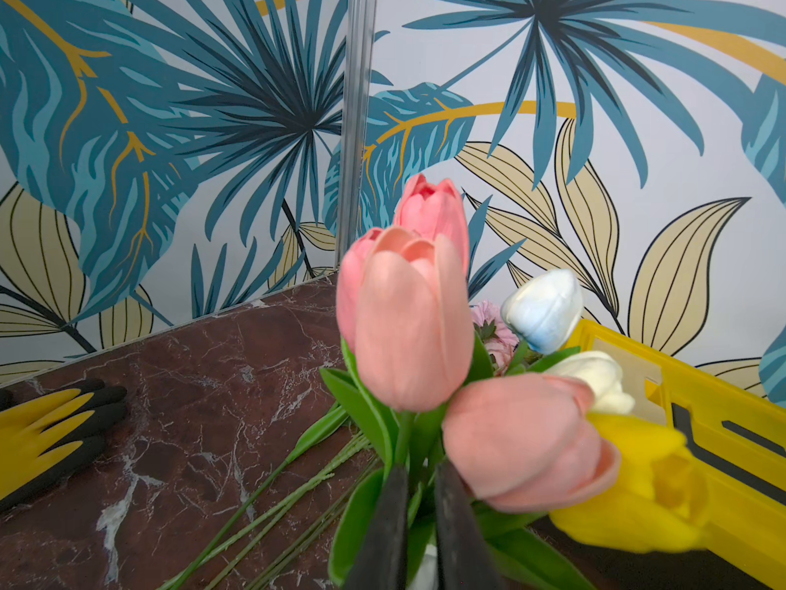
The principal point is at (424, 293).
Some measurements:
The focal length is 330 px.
Give the 3D coordinates of the bloom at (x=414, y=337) relative to the camera origin, in cm, with the axis convention x right, y down, z forward.
(-0.2, 1.1, 7.9)
